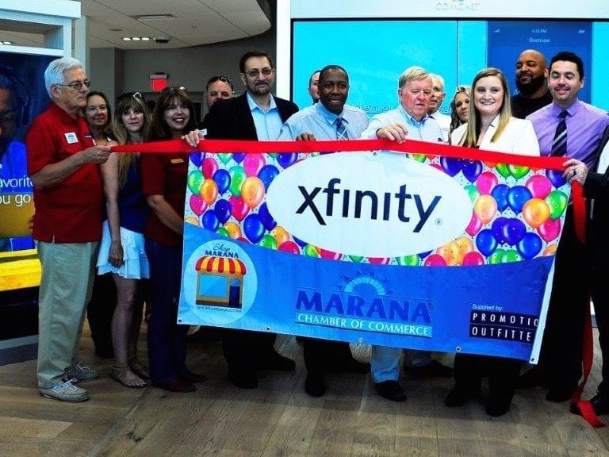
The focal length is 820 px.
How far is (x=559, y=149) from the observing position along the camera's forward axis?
3.71 m

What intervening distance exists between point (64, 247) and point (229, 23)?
31.2ft

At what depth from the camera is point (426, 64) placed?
5542 mm

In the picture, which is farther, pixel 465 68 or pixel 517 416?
pixel 465 68

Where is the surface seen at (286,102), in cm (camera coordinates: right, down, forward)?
(-9, -67, 434)

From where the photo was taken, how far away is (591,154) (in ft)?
12.2

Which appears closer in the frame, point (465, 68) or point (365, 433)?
point (365, 433)

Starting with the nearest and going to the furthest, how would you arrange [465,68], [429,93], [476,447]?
[476,447] < [429,93] < [465,68]

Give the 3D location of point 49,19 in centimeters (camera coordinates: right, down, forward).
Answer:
(-139, -114, 455)

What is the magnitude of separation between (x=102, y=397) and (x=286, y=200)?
1321mm

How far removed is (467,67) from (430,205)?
243 centimetres

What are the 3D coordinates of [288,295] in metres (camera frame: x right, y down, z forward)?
(-0.07, 0.29, 3.56)

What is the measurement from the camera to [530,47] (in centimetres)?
546

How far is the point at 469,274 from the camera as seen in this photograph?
11.0 feet

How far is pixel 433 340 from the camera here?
3.41 m

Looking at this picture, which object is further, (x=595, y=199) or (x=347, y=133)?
(x=347, y=133)

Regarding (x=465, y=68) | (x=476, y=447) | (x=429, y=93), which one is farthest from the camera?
(x=465, y=68)

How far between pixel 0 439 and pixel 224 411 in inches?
36.0

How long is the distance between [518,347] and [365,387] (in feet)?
3.01

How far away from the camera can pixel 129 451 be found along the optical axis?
316 centimetres

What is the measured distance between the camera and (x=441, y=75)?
5.52 meters

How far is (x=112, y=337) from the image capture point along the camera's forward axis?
168 inches

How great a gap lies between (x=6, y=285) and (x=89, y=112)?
1.07 metres
